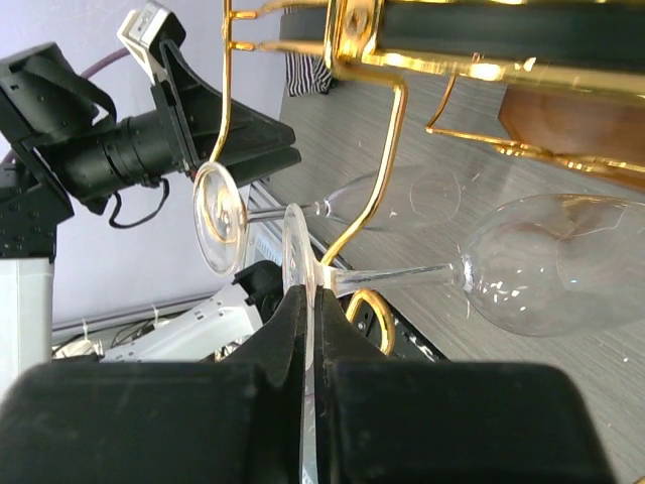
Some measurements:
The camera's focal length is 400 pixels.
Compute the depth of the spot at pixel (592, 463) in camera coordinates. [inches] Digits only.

1.2

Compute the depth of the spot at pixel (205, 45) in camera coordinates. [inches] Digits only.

24.7

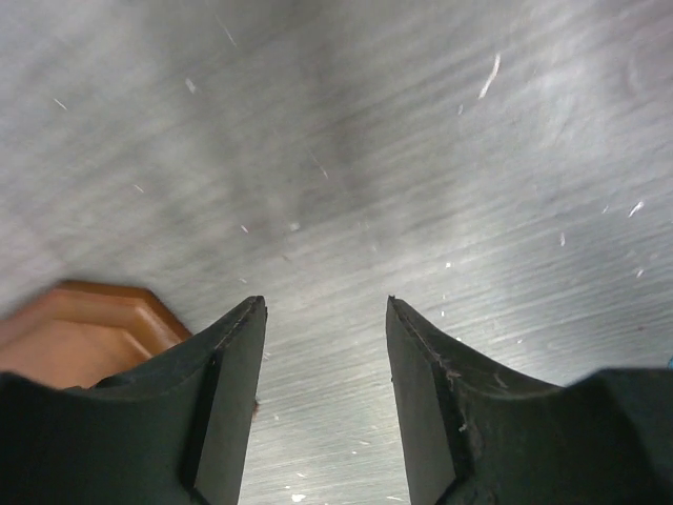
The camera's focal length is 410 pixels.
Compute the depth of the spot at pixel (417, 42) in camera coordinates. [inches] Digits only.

5.1

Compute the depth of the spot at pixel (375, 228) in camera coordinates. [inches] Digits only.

6.5

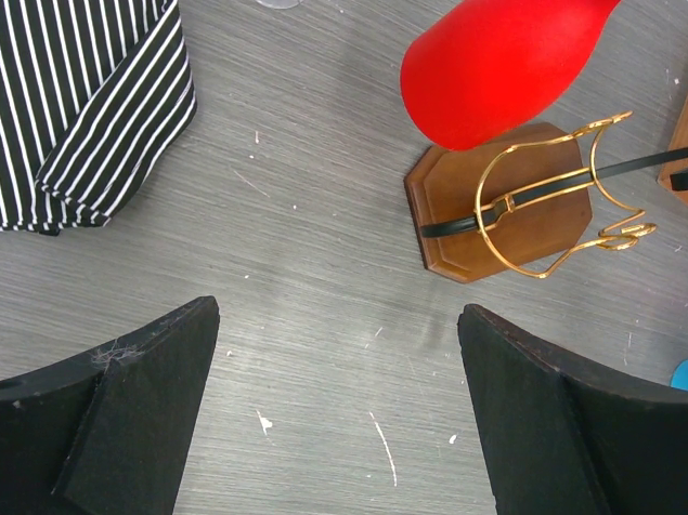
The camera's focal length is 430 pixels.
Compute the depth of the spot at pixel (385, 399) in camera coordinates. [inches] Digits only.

15.6

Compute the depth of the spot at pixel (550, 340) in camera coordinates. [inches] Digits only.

18.1

